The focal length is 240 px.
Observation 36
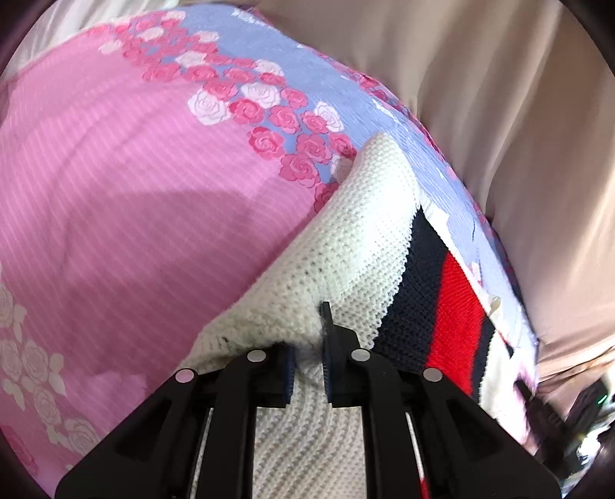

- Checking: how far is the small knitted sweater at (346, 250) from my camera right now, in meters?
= 0.125
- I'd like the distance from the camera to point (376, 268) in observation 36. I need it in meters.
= 0.138
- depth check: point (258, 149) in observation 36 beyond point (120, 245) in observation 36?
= Yep
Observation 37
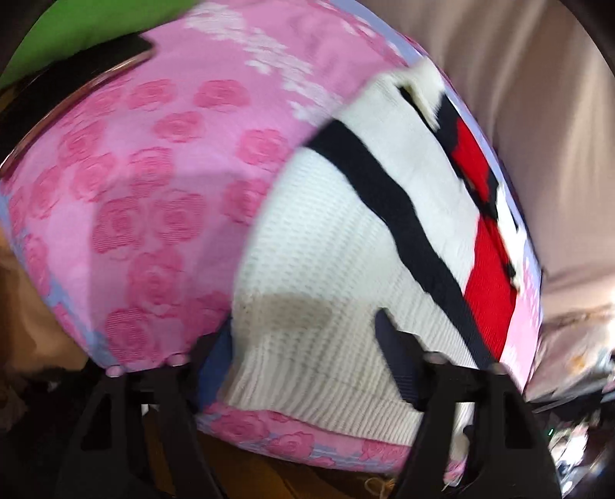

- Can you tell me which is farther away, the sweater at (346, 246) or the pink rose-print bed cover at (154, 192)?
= sweater
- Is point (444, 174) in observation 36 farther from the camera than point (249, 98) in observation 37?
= Yep
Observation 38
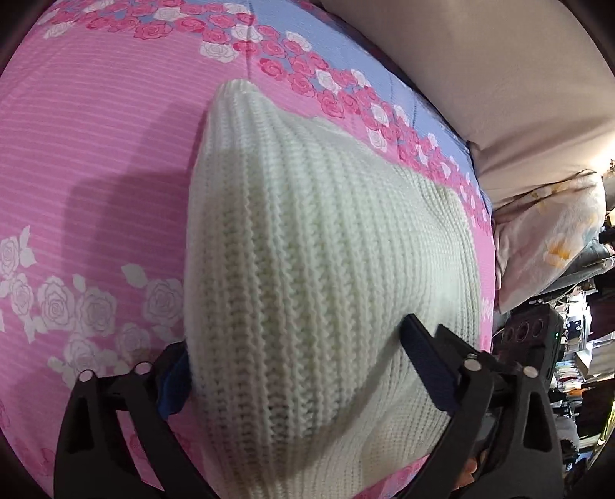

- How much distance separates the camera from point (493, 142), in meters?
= 0.430
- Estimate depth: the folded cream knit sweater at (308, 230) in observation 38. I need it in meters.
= 0.082
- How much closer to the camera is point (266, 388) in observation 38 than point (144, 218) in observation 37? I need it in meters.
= 0.032
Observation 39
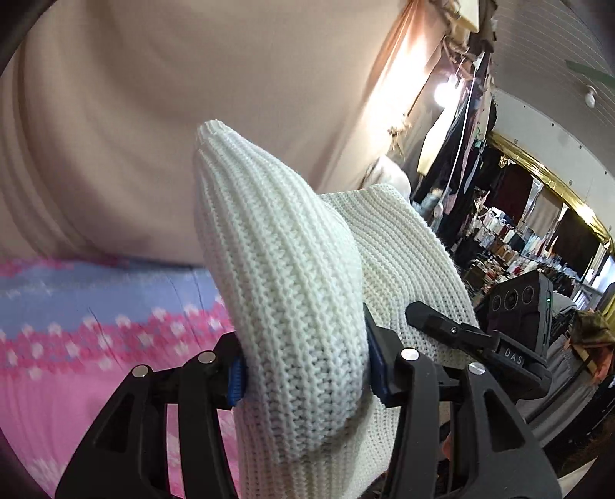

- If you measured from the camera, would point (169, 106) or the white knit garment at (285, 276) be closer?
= white knit garment at (285, 276)
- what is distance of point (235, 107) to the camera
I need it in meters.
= 0.443
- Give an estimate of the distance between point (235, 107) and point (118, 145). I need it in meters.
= 0.271
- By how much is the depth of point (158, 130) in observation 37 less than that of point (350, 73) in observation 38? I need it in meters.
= 0.140
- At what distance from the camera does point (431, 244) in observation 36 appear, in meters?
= 0.188
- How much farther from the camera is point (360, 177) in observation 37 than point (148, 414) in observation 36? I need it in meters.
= 0.128
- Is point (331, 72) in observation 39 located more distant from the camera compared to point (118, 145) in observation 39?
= Yep
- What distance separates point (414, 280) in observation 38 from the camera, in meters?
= 0.101
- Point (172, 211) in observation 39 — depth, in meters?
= 0.516
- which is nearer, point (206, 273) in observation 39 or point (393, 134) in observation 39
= point (206, 273) in observation 39
